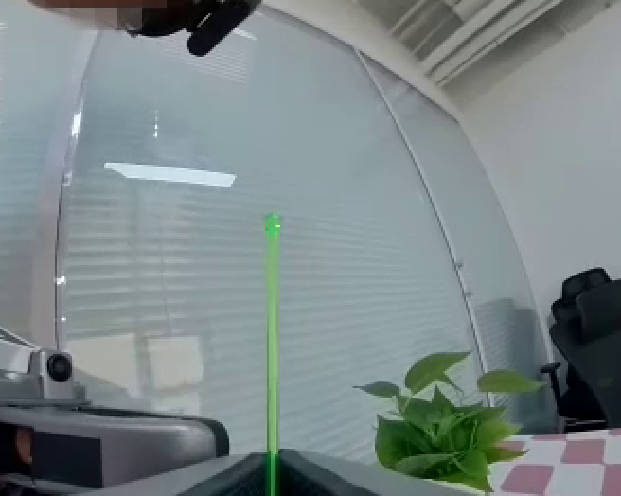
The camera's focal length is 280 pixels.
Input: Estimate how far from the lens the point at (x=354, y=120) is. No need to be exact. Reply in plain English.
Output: Estimated at 39 inches.
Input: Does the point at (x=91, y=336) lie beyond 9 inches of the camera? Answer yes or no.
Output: Yes.
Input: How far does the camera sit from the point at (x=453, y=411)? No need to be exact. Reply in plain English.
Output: About 10 inches from the camera.
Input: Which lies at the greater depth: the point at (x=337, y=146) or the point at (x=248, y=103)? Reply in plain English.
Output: The point at (x=337, y=146) is farther.
